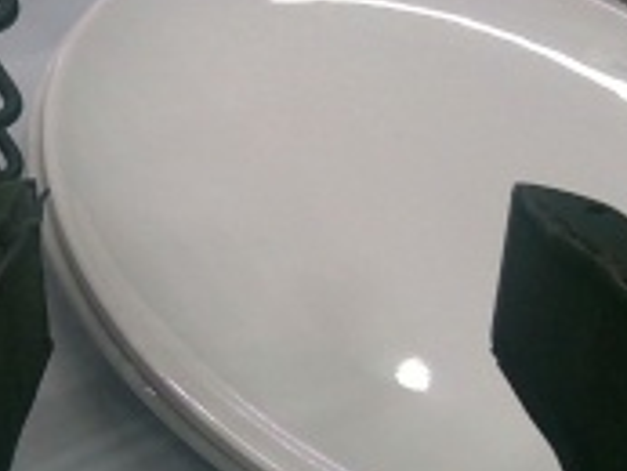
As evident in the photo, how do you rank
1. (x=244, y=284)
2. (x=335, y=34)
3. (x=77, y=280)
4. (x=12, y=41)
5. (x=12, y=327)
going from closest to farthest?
1. (x=12, y=327)
2. (x=77, y=280)
3. (x=244, y=284)
4. (x=12, y=41)
5. (x=335, y=34)

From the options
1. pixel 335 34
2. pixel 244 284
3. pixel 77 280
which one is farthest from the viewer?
pixel 335 34

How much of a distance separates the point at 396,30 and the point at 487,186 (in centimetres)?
6.1

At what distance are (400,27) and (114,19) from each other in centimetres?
9.4

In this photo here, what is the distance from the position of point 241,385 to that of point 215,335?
12 mm

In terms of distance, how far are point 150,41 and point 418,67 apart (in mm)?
84

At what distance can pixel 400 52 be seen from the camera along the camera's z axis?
0.790 ft

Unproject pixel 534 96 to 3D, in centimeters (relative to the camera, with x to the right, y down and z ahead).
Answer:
(6.5, -4.2, 24.5)

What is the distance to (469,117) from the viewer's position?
23.2 centimetres

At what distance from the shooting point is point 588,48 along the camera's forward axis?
25.2 cm

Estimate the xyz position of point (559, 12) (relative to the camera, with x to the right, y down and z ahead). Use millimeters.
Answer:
(75, -69, 254)

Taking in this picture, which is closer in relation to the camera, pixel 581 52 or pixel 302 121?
pixel 302 121

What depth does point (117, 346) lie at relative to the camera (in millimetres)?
127

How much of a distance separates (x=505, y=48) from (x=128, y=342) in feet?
0.568

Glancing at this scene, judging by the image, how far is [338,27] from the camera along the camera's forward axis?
236 millimetres

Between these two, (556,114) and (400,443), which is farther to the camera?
(556,114)

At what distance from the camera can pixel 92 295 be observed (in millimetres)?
129

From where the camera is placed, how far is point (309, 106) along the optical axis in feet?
0.707

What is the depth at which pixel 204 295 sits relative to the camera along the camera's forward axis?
16.2 centimetres

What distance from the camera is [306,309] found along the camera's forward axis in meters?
0.169

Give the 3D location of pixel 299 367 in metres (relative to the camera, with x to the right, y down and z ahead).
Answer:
(-0.003, 0.027, 0.158)

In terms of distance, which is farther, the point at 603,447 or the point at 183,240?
the point at 183,240

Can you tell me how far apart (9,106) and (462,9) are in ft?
0.601
